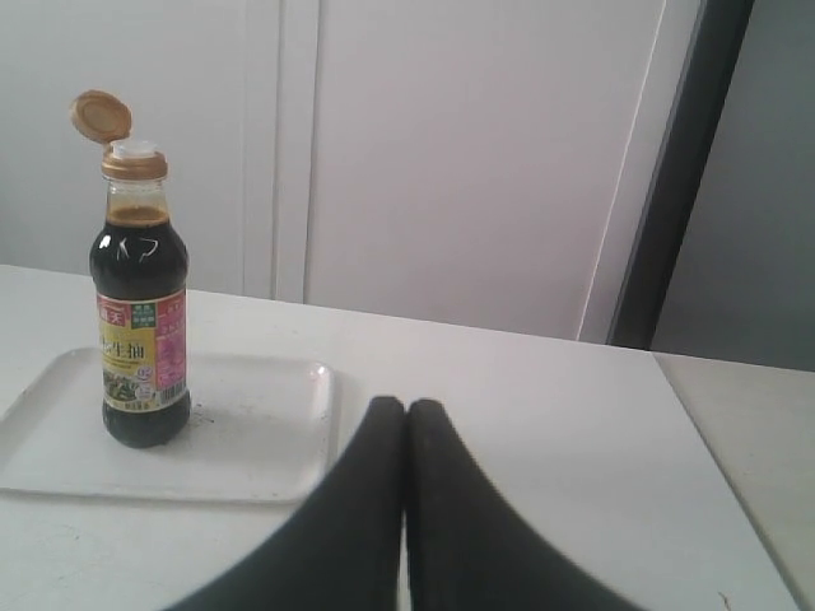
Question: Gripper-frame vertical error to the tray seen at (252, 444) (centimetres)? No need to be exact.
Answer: You'd move 24 cm down.

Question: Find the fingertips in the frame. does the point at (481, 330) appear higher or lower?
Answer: The point at (481, 330) is higher in the frame.

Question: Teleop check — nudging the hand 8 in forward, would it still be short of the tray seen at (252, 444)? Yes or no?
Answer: yes

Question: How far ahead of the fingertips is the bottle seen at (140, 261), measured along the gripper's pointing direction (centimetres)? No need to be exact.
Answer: Looks like 32 cm.

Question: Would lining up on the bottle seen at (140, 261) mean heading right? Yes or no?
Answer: no

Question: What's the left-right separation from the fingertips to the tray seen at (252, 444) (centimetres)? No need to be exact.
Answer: Close to 12 cm to the left.

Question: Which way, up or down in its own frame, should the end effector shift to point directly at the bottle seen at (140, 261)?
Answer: You'd move down.

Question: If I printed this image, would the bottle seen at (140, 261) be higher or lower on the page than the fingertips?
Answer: In the image, the bottle seen at (140, 261) appears higher than the fingertips.

